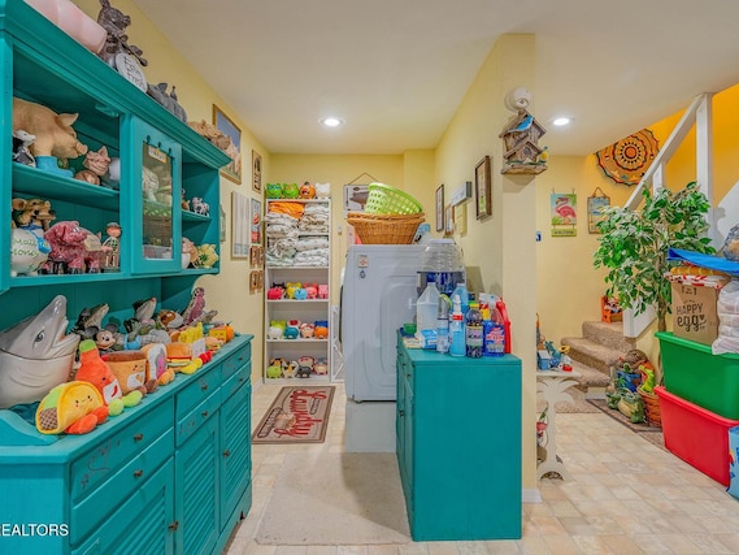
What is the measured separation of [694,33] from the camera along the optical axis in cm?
221

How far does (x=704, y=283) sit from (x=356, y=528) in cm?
253

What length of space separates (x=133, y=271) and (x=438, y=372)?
1.33 meters

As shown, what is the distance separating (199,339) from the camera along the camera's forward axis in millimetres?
1707

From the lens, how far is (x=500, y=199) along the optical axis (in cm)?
226

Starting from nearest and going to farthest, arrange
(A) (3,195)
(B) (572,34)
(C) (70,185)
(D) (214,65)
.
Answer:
(A) (3,195), (C) (70,185), (B) (572,34), (D) (214,65)

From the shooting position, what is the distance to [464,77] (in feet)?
9.10

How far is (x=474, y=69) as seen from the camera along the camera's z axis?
2.66m

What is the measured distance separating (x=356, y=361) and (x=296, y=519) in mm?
999

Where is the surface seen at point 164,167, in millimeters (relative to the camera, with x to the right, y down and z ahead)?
(-817, -440, 1599)

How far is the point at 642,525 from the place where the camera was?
6.77 ft

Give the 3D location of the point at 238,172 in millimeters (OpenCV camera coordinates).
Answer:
(-1172, -940, 3590)

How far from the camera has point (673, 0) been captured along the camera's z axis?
6.31 ft

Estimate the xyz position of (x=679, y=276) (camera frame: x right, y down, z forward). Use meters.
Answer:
(2.09, -0.01, 2.71)

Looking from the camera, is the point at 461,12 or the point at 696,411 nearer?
the point at 461,12

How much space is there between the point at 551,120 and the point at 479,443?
9.65ft

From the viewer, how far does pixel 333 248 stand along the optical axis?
476 centimetres

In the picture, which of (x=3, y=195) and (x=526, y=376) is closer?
(x=3, y=195)

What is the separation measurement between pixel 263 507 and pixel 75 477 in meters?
1.50

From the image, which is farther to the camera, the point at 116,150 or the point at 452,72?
the point at 452,72

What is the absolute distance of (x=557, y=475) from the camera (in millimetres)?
2526

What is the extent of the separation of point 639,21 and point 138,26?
2.58 metres

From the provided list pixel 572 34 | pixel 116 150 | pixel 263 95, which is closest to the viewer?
pixel 116 150
